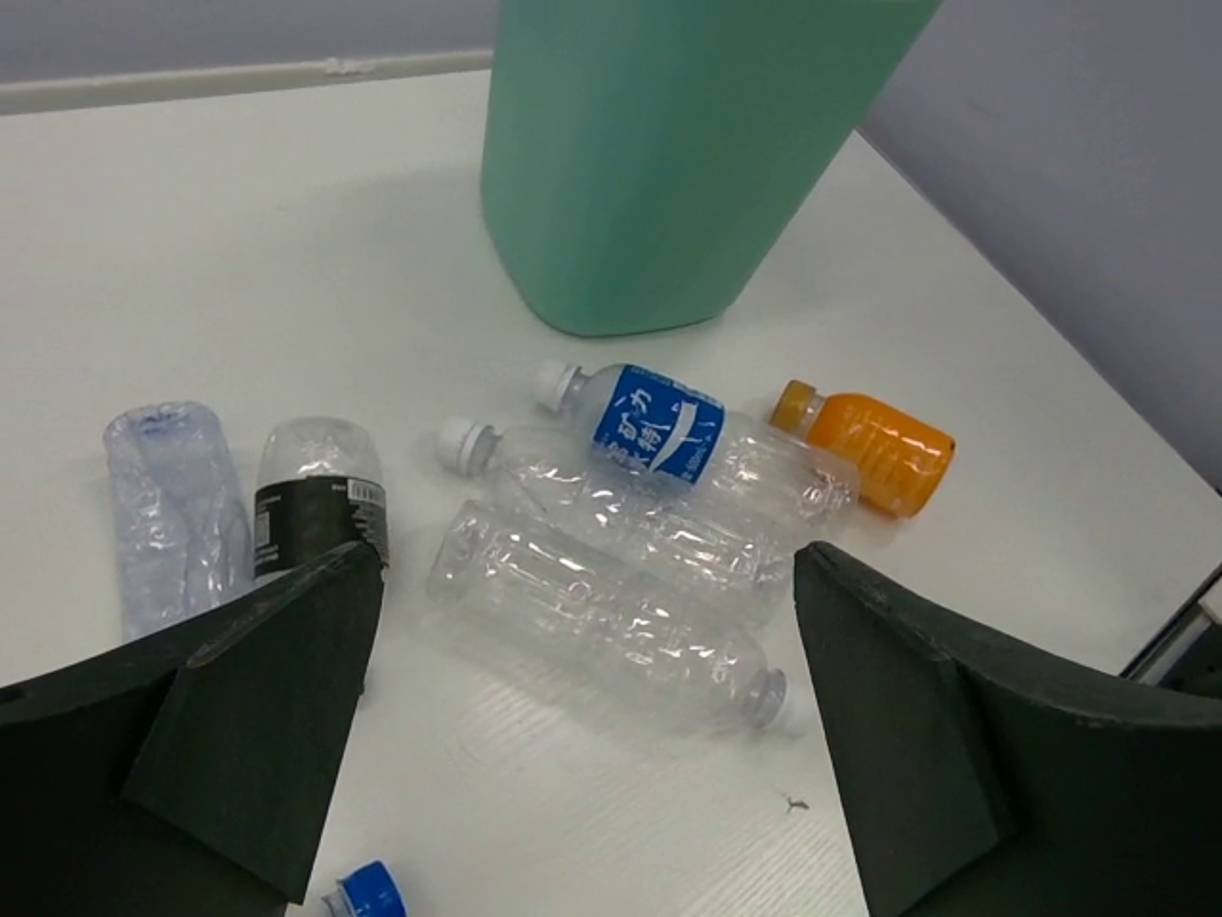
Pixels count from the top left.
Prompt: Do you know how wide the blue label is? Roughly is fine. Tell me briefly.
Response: About 7 centimeters, judging by the image.

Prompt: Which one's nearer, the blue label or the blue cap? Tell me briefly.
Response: the blue cap

